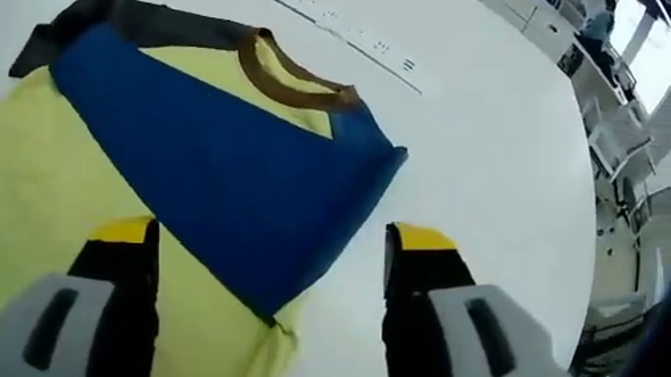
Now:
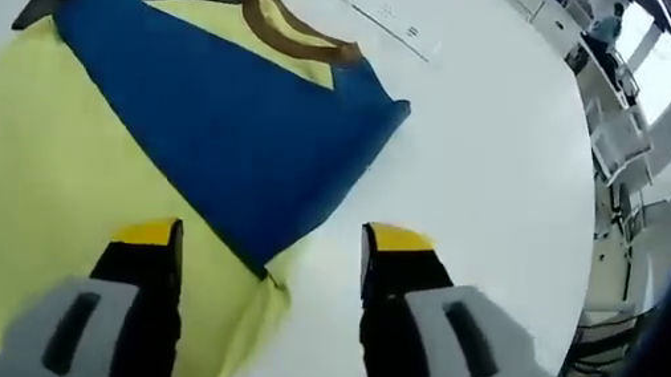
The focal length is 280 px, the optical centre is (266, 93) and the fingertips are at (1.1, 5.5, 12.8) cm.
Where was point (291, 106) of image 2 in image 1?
[290, 160]
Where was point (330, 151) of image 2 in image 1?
[331, 204]
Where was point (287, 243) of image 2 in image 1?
[293, 295]
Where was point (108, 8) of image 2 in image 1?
[104, 58]
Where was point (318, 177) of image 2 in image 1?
[320, 230]
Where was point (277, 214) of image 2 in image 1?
[282, 268]
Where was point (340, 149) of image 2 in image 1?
[340, 200]
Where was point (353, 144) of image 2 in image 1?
[353, 194]
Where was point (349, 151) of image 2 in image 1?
[349, 202]
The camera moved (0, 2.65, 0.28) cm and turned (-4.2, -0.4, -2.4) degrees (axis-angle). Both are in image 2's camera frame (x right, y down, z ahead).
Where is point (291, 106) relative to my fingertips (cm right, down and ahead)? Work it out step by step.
In image 1: (290, 160)
Lens distortion: small
With the camera's turn undone = (290, 160) rotated by (4.2, 0.4, 2.4) degrees = (289, 140)
Parallax in y = 140 - 106 = 34 px
Pixels from centre = 140 - 93 = 47 px
Depth = (focal length · move down - pixels from centre · move ahead) / parallax = (280 · 2.65 - 47 · 0.28) / 34 = (742 - 13.16) / 34 = 728.84 / 34 = 21.4 cm
Right of the camera = (x - centre x) · depth / focal length = (291 - 266) · 21.4 / 280 = 1.9 cm
Down from the camera = (y - centre y) · depth / focal length = (106 - 93) · 21.4 / 280 = 1.0 cm
From the fingertips = (right, down, depth) - fingertips = (1.9, 1.0, 21.4) - (1.1, 5.5, 12.8) = (0.8, -4.5, 8.6) cm
Between the fingers? no
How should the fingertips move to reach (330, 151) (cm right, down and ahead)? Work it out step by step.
In image 1: (331, 204)
Lens distortion: too large to triangulate
Depth ≈ 19.1 cm
Right of the camera ≈ 4.5 cm
Down from the camera ≈ 4.1 cm
From the fingertips = (right, down, depth) - fingertips = (4.5, 4.1, 19.1) - (1.1, 5.5, 12.8) = (3.4, -1.4, 6.3) cm
Between the fingers? no
